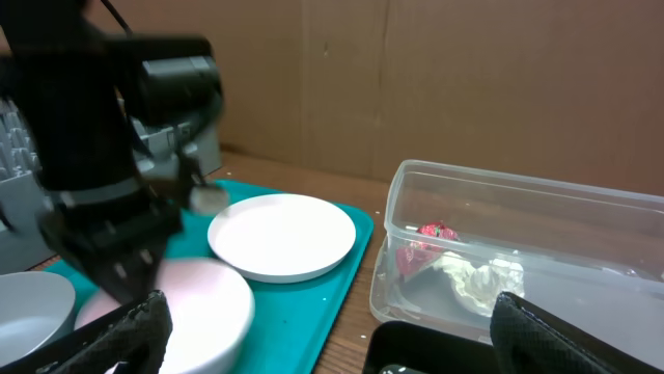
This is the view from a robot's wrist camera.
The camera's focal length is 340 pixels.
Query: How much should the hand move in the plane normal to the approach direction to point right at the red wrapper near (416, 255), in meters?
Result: Right: 0.077m / down: 0.111m
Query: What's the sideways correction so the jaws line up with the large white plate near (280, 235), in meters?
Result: Left: 0.066m
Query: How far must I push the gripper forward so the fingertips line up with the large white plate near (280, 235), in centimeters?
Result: 30.4cm
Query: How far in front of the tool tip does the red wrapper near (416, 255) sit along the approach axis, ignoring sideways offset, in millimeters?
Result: 178mm
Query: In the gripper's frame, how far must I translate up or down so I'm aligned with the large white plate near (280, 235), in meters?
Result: Down: 0.172m
